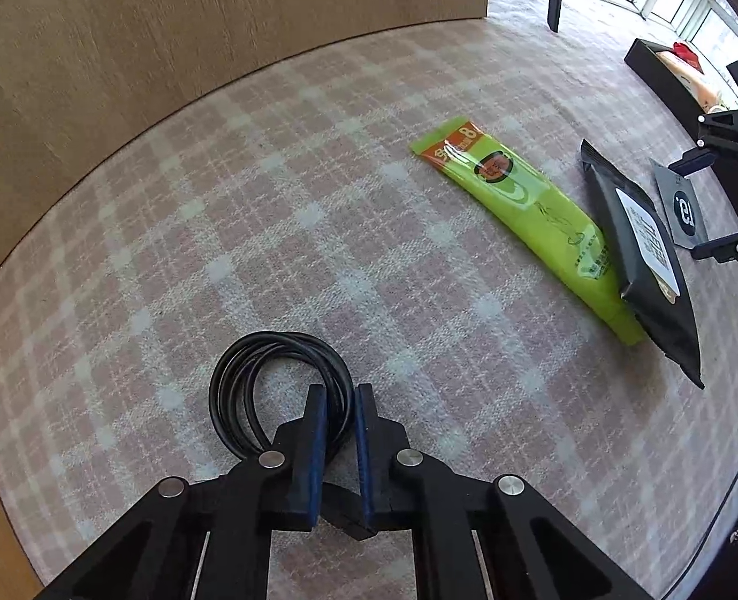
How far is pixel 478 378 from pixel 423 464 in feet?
0.169

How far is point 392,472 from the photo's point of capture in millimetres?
74

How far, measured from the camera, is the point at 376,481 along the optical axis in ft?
0.234

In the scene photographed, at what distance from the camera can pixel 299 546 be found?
0.095 meters

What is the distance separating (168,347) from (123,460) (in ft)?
0.185

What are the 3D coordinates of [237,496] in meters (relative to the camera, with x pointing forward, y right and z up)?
(0.060, -0.029, -0.044)

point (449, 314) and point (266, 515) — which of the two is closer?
point (266, 515)

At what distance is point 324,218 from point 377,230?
0.87 inches

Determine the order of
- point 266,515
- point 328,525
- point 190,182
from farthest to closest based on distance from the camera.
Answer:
1. point 190,182
2. point 328,525
3. point 266,515

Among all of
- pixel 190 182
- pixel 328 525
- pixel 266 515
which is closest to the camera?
pixel 266 515

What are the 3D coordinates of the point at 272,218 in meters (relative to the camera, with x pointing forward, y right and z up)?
(0.130, -0.040, 0.034)

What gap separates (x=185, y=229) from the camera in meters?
0.126

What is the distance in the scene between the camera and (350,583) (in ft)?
0.301

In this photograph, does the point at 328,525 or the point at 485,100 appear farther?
the point at 485,100

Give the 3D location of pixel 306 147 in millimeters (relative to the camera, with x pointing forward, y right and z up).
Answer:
(141, -28, 71)

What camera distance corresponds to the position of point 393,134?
0.145 metres

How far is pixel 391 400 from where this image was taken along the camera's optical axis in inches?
4.45

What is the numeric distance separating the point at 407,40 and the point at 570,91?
0.408ft

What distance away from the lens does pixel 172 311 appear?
0.117 m

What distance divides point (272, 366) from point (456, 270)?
0.080 m

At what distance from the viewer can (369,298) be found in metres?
0.123

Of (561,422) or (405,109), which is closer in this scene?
(561,422)

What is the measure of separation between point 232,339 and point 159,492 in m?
0.067
